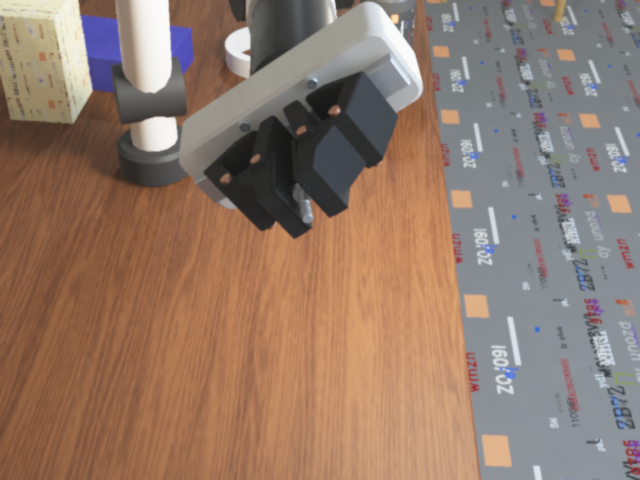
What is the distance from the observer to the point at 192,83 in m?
1.104

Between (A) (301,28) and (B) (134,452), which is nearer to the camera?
(A) (301,28)

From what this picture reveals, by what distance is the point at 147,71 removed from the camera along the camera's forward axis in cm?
86.0

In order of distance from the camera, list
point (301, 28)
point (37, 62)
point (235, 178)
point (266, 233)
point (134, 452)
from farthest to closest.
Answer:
1. point (37, 62)
2. point (266, 233)
3. point (134, 452)
4. point (301, 28)
5. point (235, 178)

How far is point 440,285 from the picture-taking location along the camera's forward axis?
830 mm

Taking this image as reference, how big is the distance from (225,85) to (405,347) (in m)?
0.464

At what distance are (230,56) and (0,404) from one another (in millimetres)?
545

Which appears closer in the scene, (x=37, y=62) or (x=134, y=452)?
(x=134, y=452)

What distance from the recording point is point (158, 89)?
34.78 inches

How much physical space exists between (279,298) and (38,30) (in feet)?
1.301

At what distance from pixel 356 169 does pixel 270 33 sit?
93mm

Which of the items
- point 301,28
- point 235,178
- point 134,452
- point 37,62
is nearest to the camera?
point 235,178

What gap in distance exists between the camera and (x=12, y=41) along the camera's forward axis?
974mm

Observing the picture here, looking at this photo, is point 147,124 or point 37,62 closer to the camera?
point 147,124

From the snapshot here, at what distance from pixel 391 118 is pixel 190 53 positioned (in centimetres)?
80.3

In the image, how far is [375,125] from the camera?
0.361 metres

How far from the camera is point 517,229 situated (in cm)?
215.9

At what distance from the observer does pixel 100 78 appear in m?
1.076

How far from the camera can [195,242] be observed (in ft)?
2.863

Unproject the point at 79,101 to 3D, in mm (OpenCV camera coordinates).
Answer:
(-268, -154, 1045)

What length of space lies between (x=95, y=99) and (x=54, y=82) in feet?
0.255

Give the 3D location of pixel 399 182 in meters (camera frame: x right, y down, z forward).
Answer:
(0.081, -0.058, 0.952)

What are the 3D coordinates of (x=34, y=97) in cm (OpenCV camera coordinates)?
(-30.9, -15.4, 101.4)
